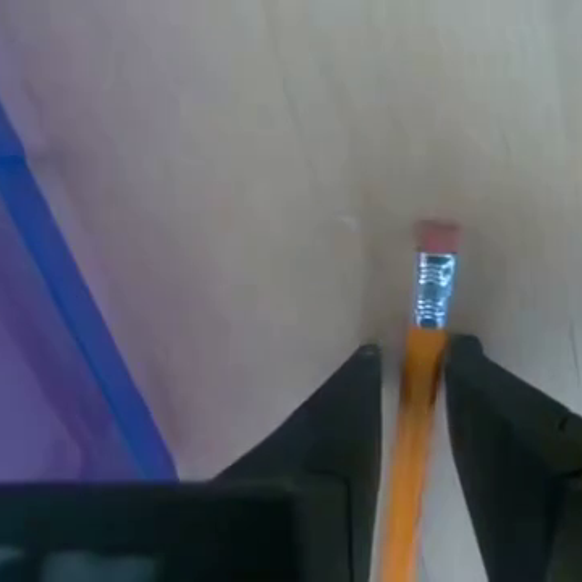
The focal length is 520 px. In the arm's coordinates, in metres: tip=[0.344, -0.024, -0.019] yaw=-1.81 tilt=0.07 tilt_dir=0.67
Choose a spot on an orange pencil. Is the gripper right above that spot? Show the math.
Orange pencil: pixel (413, 422)
Spot straight below the gripper: (410, 380)
Error right in the picture ≈ 0.001 m
Error up in the picture ≈ -0.003 m
Picture right, in the arm's axes = (cos(yaw), sin(yaw)) = (cos(-1.81), sin(-1.81)) = (-0.237, -0.972)
Picture up, in the arm's axes = (-sin(yaw), cos(yaw)) = (0.972, -0.237)
Move = error right × picture right + error up × picture up = 0.001 × (-0.237, -0.972) + (-0.003) × (0.972, -0.237) = (-0.003, 0.000) m
Goal = tip + move = (0.344, -0.024) + (-0.003, 0.000) = (0.341, -0.024) m
Distance to move = √((-0.003)² + 0.000²) = 0.003 m
Lined up (within 0.02 m)? 0.003 < 0.02, so yes
